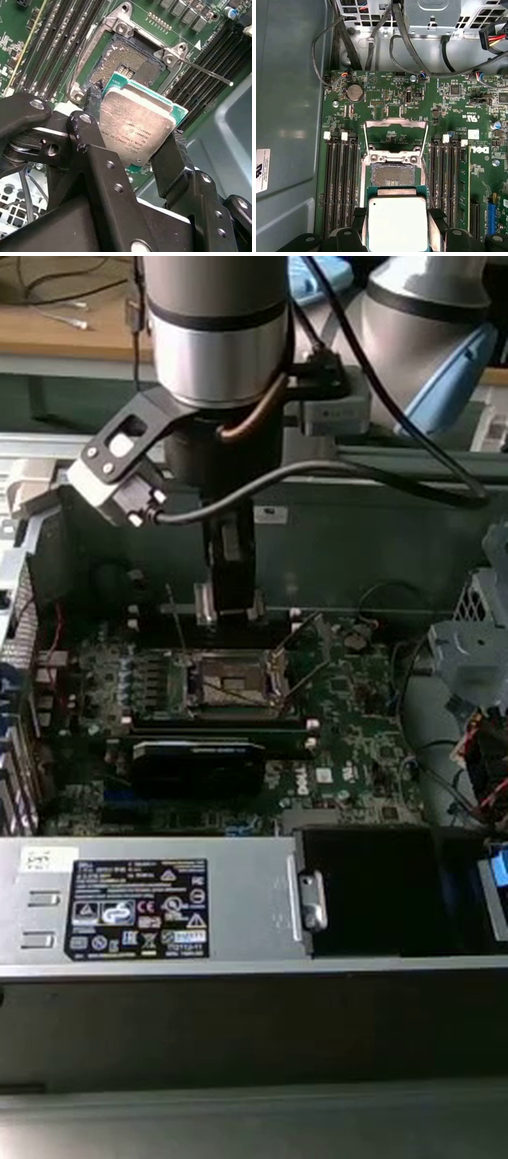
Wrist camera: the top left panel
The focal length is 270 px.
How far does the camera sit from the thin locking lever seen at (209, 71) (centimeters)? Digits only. 23.1
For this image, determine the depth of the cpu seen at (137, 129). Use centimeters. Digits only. 14.4
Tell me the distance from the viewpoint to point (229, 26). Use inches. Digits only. 8.1
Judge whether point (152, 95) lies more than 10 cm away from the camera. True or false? True
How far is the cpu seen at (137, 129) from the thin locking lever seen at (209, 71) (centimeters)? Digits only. 11.8
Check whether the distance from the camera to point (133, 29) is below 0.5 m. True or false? True
